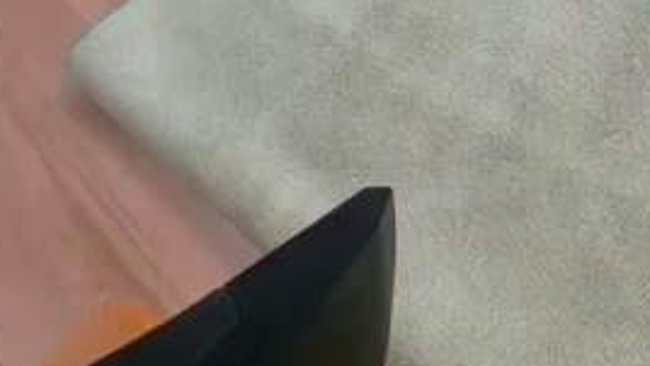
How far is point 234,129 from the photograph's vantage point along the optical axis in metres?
0.401

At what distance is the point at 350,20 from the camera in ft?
1.280

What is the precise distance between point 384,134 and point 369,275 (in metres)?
0.257

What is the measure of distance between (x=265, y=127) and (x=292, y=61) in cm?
3.7

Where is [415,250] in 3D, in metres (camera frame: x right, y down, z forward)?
(0.036, 0.026, 0.312)

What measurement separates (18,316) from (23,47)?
0.202 metres

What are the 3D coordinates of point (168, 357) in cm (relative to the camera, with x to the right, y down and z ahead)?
(-1.2, 1.3, 6.8)

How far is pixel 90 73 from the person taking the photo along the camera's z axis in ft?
1.580

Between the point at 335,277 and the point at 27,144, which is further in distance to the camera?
the point at 27,144

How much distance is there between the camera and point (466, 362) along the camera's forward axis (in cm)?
28.1

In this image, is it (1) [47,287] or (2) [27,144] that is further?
(2) [27,144]

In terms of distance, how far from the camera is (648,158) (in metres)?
0.271

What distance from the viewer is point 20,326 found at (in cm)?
42.2

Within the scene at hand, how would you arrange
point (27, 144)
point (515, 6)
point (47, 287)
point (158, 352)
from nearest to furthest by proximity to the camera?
1. point (158, 352)
2. point (515, 6)
3. point (47, 287)
4. point (27, 144)

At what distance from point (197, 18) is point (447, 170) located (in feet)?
0.672

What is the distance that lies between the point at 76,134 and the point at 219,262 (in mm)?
152

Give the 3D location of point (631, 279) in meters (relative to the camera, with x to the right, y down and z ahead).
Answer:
(0.104, 0.033, 0.258)

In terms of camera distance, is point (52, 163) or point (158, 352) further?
point (52, 163)

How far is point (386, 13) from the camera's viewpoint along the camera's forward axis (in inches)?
14.92

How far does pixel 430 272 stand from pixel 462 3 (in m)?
0.129

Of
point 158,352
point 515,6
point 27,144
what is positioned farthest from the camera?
point 27,144

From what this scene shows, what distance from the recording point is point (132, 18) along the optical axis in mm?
492

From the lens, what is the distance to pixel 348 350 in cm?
8.5
